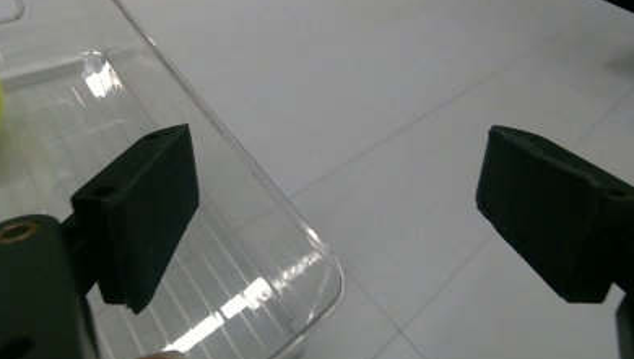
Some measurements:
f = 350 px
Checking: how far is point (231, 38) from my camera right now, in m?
About 0.297 metres
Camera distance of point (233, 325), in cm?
About 16.0 centimetres
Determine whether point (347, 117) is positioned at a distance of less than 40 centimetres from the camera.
Yes
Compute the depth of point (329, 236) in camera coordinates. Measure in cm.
About 19.7 centimetres
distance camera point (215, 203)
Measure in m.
About 0.197 metres
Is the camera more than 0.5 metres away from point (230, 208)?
No
